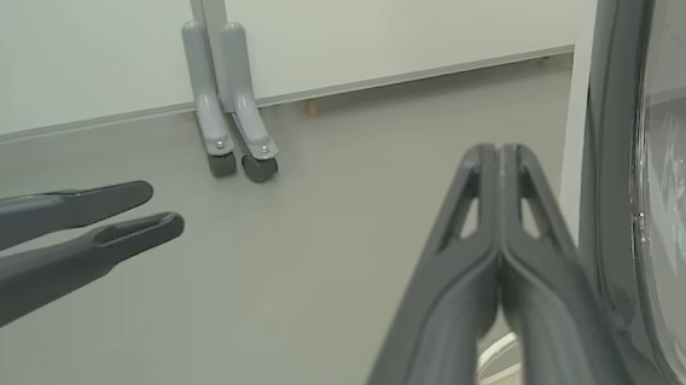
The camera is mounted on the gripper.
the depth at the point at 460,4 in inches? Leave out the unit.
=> 42
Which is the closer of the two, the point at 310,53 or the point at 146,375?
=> point at 146,375
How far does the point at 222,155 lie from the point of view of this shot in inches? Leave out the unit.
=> 42
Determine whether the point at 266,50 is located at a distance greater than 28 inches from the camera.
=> yes
